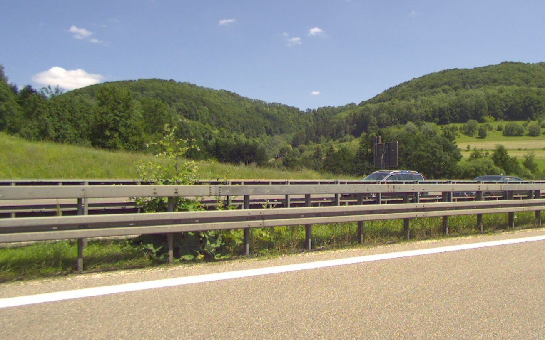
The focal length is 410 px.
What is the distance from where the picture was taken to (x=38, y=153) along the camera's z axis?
26.7 meters

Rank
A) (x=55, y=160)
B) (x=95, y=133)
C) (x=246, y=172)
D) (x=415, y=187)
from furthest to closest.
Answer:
1. (x=95, y=133)
2. (x=246, y=172)
3. (x=55, y=160)
4. (x=415, y=187)

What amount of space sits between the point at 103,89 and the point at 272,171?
118ft

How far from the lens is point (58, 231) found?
18.9 ft

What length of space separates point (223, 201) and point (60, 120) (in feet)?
167

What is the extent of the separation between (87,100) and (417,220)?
55510 millimetres

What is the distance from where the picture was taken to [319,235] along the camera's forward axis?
851 centimetres

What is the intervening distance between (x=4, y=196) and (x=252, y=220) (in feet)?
11.7

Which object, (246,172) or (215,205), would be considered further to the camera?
(246,172)

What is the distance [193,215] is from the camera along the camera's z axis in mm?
6629

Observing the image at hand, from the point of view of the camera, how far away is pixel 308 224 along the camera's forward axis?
8.83m

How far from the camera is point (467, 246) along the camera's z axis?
7559mm

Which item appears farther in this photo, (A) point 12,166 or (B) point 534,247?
(A) point 12,166

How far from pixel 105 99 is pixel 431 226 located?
5720 centimetres

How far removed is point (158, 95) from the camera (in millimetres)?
72315

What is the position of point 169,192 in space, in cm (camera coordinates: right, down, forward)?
(-164, 34, 664)

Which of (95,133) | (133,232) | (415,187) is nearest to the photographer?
(133,232)

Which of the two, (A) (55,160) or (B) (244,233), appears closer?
(B) (244,233)

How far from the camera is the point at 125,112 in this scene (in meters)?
59.3

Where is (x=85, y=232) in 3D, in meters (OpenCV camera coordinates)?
(-2.60, 0.83, 5.87)

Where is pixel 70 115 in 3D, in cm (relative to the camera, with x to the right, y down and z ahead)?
(-2614, -681, 5445)

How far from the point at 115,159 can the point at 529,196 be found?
24.9 meters

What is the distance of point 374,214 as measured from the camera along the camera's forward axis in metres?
8.31
